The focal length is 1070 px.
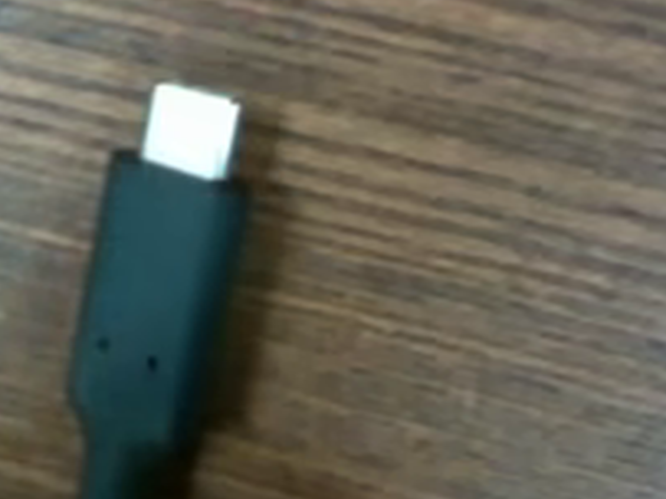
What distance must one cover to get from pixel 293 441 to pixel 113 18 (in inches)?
1.56

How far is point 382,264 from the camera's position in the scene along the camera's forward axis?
9.1cm

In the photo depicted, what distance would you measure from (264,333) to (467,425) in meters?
0.019

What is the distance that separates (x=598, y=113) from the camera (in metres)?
0.089

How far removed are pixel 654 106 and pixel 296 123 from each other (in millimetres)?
27

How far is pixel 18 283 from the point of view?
0.299 feet

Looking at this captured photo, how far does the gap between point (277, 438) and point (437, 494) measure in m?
0.015

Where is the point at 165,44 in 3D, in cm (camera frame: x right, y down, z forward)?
(-1.4, -1.7, 8.6)

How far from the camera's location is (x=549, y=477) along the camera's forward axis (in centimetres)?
9.6

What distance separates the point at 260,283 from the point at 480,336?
1.9cm

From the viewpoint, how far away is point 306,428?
95 millimetres

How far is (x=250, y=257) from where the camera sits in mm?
91

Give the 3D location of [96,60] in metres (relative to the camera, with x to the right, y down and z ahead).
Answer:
(-0.020, -0.016, 0.086)

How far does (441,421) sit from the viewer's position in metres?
0.095

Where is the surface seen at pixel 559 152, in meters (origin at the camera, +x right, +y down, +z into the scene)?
(0.017, -0.008, 0.089)

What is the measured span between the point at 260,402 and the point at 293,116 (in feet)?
0.083

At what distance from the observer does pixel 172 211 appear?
0.084m

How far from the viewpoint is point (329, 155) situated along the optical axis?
0.088 metres
